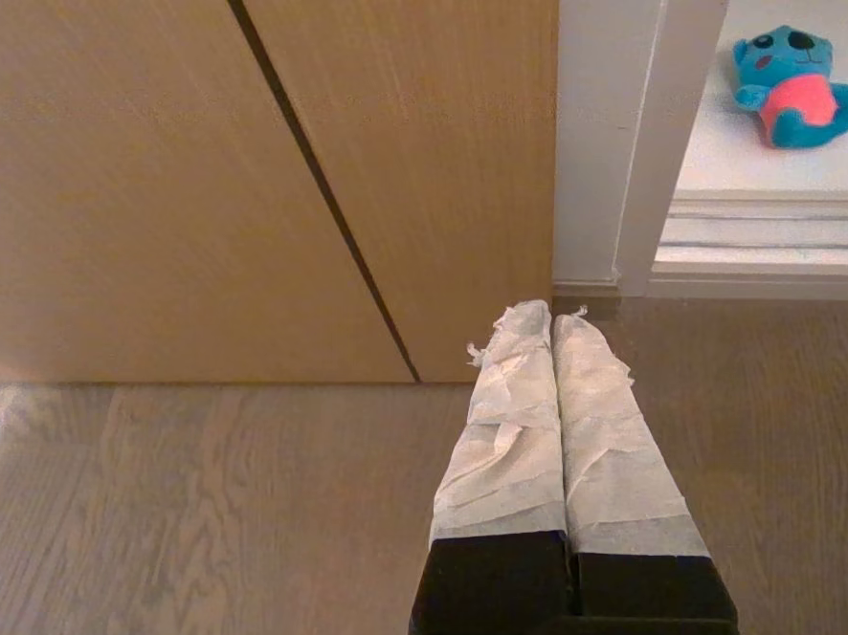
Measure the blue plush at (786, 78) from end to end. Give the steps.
Physical size ~ 16.2 cm
Opposite edges: (760, 35), (826, 142)
Apparent size = sqrt((826 - 760)**2 + (142 - 35)**2) = 126 px
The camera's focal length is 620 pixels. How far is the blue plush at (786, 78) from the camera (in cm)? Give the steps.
Distance from the camera = focal length * physical size / apparent size = 620 * 16.2 / 126 = 79.7 cm
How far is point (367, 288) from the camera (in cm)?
55.8
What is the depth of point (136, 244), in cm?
50.1
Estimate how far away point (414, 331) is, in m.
0.640
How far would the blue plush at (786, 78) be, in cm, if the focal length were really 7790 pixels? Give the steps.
Distance from the camera = focal length * physical size / apparent size = 7790 * 16.2 / 126 = 1001.6 cm
